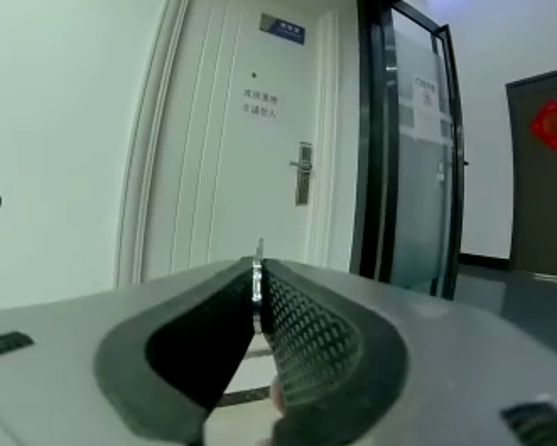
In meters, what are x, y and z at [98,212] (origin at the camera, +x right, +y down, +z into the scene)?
(-0.742, -0.005, 0.939)

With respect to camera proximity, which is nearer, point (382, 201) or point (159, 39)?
point (159, 39)

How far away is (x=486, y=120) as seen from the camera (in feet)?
8.101

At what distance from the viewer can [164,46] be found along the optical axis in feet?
2.974

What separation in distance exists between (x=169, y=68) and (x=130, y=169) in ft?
1.645

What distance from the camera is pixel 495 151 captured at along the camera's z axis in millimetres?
2441

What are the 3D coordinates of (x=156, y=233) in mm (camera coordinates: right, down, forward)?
(-537, 69, 1089)

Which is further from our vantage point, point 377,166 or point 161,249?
point 377,166

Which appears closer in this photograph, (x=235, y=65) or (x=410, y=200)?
(x=235, y=65)

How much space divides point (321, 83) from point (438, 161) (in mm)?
965

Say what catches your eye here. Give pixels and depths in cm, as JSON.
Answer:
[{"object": "lock plate", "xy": [302, 171], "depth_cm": 135.8}, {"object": "thin silver metal key", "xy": [257, 272], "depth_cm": 11.4}]

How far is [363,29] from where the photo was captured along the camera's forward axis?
135.1 cm

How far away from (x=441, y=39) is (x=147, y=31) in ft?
7.107

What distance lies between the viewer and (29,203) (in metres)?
0.800

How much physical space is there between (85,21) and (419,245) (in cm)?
221.8

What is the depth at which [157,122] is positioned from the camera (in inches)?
38.62

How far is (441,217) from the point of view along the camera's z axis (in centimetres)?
164.6

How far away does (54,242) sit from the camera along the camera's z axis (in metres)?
0.877
